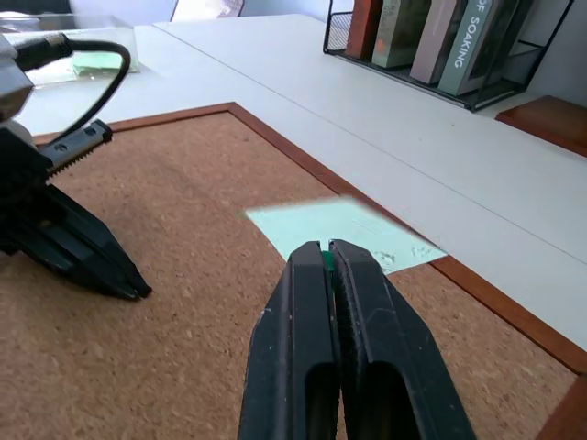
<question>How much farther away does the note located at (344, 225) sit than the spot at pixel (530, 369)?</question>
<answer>7.7 cm</answer>
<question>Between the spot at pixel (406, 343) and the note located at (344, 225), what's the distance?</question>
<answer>19.9 cm</answer>
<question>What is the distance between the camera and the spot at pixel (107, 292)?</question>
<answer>19.0 cm</answer>
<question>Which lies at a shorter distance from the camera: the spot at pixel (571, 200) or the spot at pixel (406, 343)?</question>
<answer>The spot at pixel (406, 343)</answer>
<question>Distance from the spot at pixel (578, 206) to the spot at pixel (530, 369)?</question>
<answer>22.6 cm</answer>
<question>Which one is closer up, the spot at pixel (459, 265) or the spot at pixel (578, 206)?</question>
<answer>The spot at pixel (459, 265)</answer>
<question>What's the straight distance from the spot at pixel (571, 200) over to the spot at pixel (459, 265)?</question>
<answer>19.4 cm</answer>
